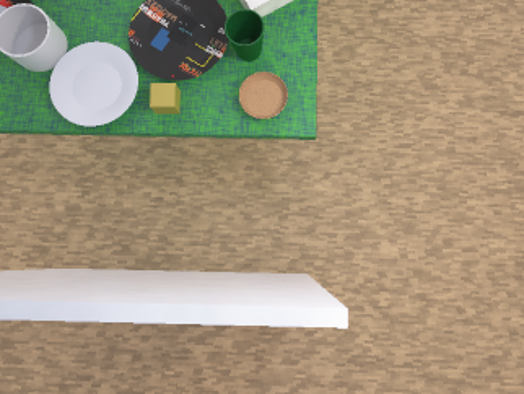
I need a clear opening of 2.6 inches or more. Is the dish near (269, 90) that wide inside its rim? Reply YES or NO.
YES.
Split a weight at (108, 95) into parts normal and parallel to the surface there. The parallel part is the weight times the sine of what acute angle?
2°.
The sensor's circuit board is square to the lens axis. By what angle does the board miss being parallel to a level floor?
8°.
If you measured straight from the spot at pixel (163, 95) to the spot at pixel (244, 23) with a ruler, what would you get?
9.1 inches.
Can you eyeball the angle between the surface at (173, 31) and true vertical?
90°.
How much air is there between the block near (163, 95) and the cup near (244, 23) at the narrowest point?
5.7 inches.
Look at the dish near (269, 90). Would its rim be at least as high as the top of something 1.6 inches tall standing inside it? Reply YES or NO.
NO.
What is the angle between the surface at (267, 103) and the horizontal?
1°.
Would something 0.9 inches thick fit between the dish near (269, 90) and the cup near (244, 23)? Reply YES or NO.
YES.
